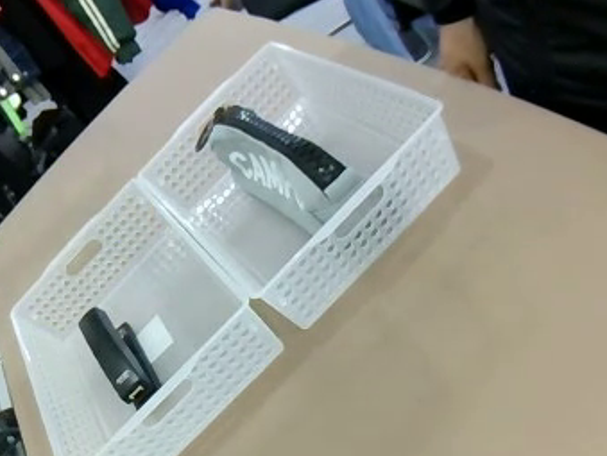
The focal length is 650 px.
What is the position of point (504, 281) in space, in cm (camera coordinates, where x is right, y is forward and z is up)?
(14.8, 46.5, -3.7)

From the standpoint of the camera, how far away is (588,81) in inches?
22.75

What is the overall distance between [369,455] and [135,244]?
1.304 feet

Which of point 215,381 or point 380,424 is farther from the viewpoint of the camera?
point 215,381

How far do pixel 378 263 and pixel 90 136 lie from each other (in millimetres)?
675

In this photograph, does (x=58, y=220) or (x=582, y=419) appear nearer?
(x=582, y=419)

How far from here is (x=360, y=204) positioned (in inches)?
19.49

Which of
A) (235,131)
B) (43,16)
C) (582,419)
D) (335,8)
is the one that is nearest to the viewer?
(582,419)

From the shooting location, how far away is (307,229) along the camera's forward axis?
610 mm

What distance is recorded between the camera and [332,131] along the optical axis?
68.0 centimetres

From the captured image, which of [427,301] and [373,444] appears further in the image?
[427,301]

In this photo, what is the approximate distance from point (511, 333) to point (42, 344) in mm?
487

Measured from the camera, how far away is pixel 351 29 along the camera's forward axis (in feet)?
8.741

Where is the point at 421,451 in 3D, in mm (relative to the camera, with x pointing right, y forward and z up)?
(82, 416, -147)

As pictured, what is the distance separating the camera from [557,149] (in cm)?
51.0

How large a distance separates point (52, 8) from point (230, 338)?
1.602m

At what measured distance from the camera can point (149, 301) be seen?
67.2cm

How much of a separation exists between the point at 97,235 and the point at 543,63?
0.504 metres

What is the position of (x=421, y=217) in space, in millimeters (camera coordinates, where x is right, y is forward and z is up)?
(100, 545, 10)

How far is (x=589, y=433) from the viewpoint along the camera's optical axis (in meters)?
0.362

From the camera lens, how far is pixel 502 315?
44.9 cm

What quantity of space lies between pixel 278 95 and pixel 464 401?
430mm

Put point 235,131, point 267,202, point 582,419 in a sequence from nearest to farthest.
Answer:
point 582,419 → point 235,131 → point 267,202
